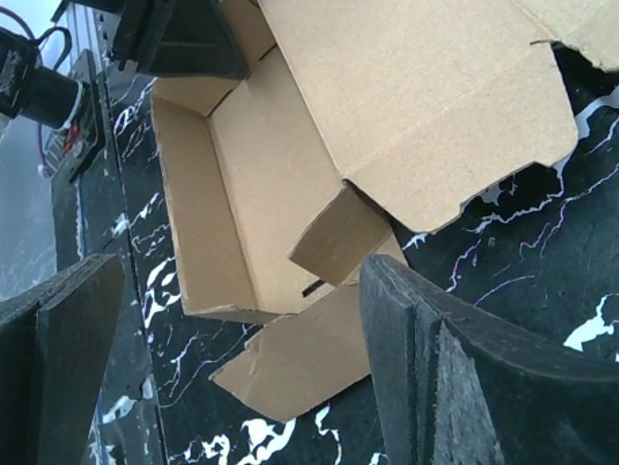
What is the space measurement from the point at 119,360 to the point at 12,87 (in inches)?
12.53

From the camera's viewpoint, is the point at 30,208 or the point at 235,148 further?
the point at 30,208

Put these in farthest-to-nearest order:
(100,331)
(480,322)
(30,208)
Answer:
(30,208)
(100,331)
(480,322)

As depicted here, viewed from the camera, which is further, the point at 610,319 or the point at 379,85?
the point at 379,85

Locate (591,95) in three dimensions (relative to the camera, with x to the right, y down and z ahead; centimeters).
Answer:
(10.7, -5.3, 20.9)

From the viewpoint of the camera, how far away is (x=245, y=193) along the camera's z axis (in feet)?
1.101

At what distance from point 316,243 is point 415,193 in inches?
2.09

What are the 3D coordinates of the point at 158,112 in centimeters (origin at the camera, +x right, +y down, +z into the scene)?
(-10.2, -8.1, 35.0)

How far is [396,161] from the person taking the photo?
20.7 cm

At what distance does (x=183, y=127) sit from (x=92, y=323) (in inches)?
10.15

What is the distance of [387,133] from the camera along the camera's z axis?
8.46 inches

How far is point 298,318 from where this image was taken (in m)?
0.220

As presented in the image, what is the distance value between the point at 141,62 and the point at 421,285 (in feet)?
0.799

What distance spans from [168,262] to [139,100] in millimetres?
196

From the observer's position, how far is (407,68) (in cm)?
22.0

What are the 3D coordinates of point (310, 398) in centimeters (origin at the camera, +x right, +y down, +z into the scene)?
(0.0, 7.6, 25.0)

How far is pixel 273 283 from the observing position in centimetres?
29.9

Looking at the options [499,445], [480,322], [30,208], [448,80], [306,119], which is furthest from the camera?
[30,208]

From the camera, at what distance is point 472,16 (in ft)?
0.689

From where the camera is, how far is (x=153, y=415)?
0.348 m

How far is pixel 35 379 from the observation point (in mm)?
94

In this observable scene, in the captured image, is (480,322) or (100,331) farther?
(100,331)

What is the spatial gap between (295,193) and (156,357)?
0.503 feet
